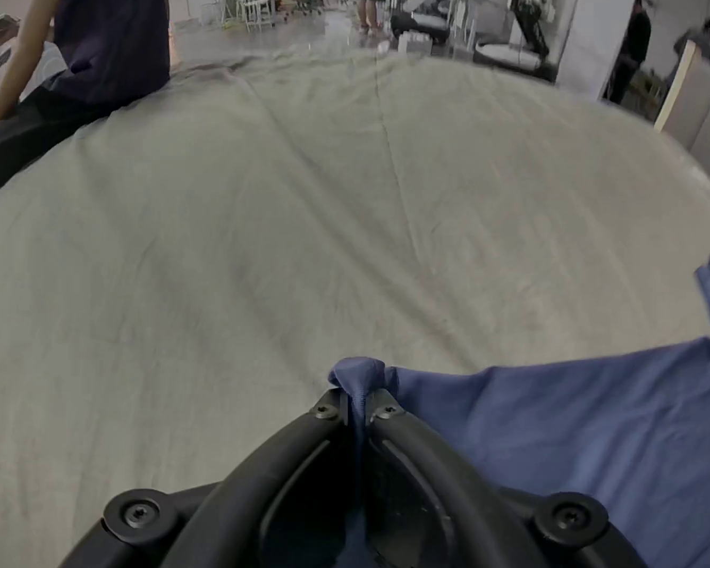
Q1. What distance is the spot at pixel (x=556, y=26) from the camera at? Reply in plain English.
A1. The distance between the lens and the spot at pixel (x=556, y=26) is 1954 mm.

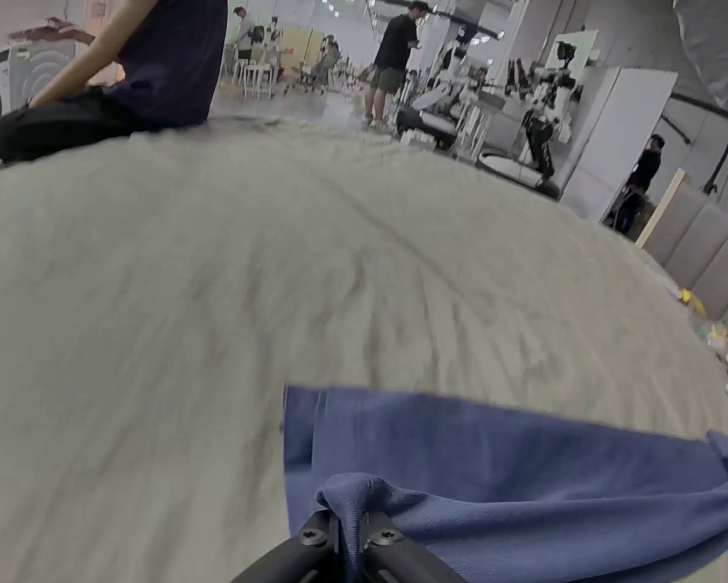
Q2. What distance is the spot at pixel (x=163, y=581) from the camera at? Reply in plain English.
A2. The distance between the lens and the spot at pixel (x=163, y=581) is 98 mm.

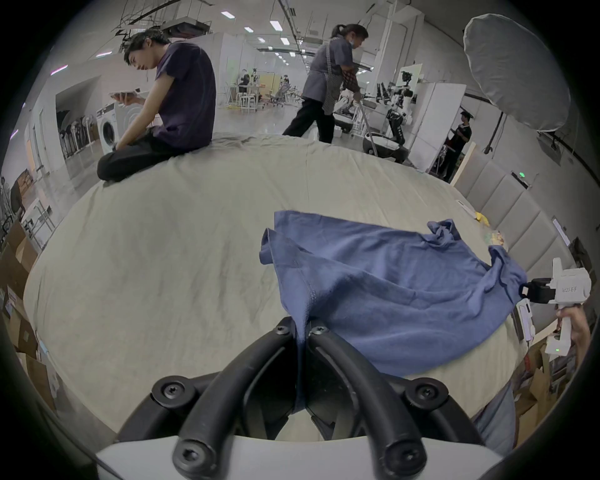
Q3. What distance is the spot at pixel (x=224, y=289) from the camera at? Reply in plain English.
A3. The distance between the lens and the spot at pixel (x=224, y=289) is 248 mm.

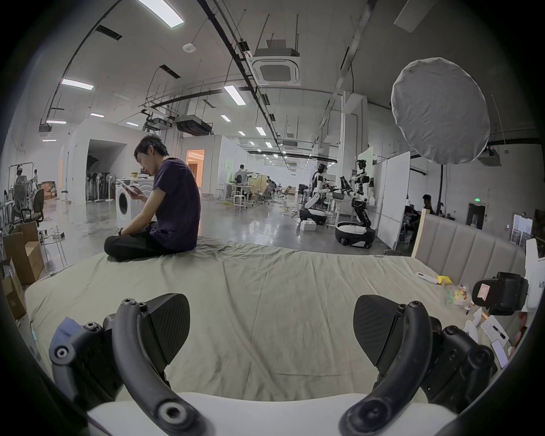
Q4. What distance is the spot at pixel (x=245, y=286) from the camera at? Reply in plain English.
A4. The distance between the lens and the spot at pixel (x=245, y=286) is 574 mm.

